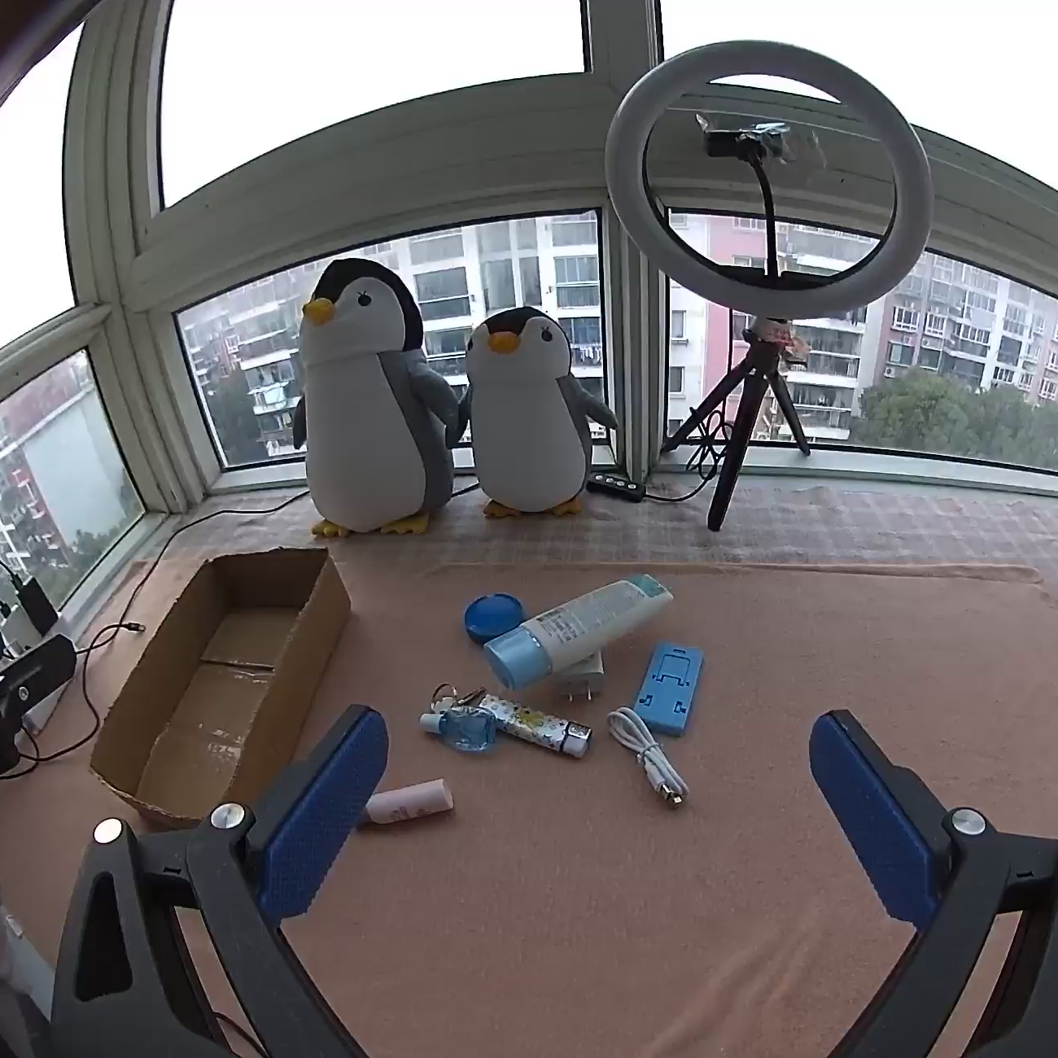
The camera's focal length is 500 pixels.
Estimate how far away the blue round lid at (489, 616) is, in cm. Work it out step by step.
Actual size: about 5.1 cm
Edges: (465, 628), (520, 602)
Size in the image = sqrt((520 - 465)^2 + (628 - 602)^2) = 61 px
Distance = focal length * actual size / size in the image = 500 * 5.1 / 61 = 41.8 cm
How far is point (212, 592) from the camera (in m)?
0.401
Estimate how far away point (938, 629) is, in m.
0.377
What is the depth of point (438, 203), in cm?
39.4
